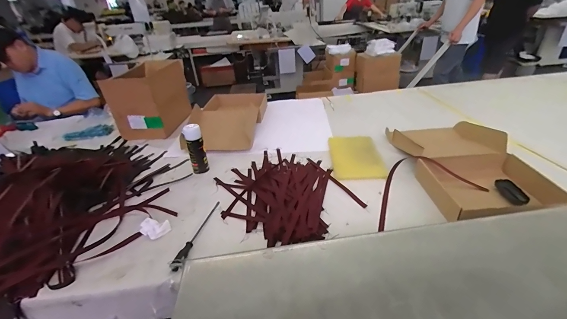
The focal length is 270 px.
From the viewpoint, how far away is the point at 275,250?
24.78 inches

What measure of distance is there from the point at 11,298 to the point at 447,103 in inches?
72.03

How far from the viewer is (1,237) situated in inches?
29.06

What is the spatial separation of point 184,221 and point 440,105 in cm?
136.6

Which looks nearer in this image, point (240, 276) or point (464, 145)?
point (240, 276)

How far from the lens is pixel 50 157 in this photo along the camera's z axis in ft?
3.678

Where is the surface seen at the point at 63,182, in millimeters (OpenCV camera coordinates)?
(-765, 79, 955)

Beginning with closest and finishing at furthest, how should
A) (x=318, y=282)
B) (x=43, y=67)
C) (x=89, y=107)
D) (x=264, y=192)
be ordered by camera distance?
(x=318, y=282) → (x=264, y=192) → (x=43, y=67) → (x=89, y=107)

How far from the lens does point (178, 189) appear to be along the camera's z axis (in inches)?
40.49

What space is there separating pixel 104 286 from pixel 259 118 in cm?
98.9

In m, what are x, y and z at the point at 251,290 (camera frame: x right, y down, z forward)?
(-0.064, 0.260, 0.545)

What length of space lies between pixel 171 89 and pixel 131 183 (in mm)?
543

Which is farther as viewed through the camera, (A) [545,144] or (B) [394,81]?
(B) [394,81]

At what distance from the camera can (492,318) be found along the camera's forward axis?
490 mm

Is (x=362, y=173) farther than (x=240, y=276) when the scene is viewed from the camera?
Yes

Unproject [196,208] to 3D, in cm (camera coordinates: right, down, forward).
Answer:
(-29.6, 16.6, 93.4)

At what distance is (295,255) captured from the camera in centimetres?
61.0

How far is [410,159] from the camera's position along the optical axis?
100.7cm

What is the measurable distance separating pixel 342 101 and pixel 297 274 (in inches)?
52.23

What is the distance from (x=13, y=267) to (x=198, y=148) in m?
0.600

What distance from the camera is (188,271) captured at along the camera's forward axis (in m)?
0.618

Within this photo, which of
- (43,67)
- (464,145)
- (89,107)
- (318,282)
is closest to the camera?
(318,282)

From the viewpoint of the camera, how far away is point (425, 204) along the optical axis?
33.76 inches
